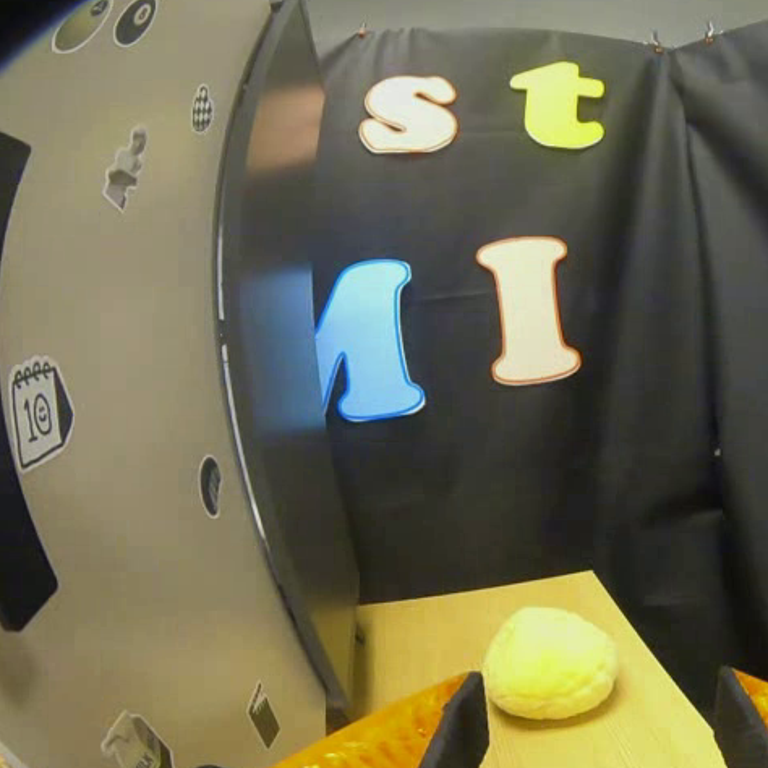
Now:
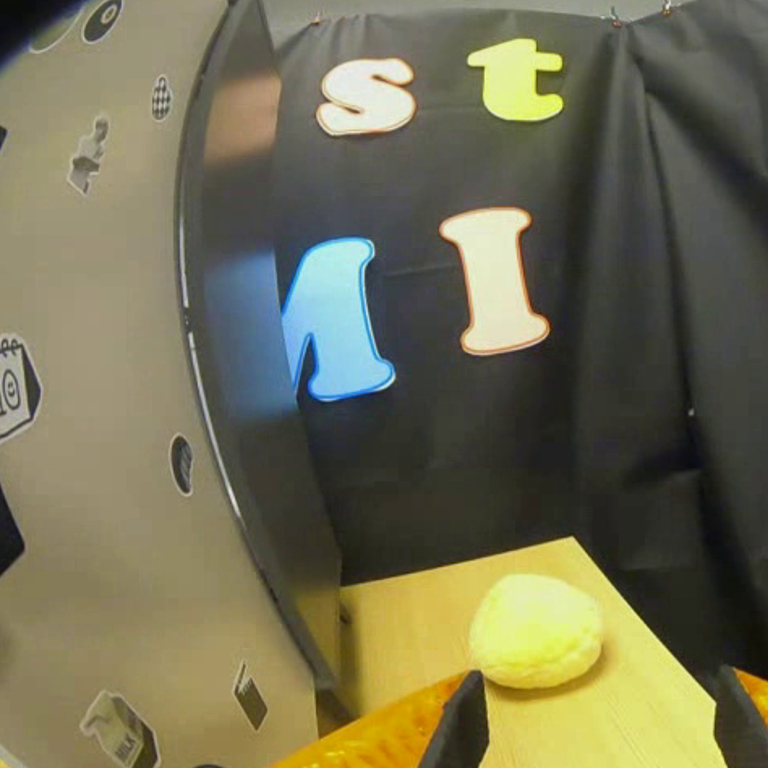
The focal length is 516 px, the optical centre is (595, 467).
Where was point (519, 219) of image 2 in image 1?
[555, 249]
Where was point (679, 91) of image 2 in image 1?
[720, 123]
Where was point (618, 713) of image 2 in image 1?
[624, 747]
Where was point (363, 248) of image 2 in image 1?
[400, 271]
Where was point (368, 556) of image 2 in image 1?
[387, 578]
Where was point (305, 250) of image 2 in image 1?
[341, 269]
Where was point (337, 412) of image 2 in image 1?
[365, 434]
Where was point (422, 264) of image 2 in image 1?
[457, 290]
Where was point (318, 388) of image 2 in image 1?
[347, 408]
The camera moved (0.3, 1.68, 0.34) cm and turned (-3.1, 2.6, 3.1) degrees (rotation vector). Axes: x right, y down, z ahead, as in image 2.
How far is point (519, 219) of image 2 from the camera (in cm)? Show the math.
Match in image 1: (555, 249)
Lens distortion: too large to triangulate
Depth by eye ≈ 78.0 cm
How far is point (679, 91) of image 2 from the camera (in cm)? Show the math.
Match in image 1: (720, 123)
Lens distortion: too large to triangulate
Depth by eye ≈ 71.2 cm
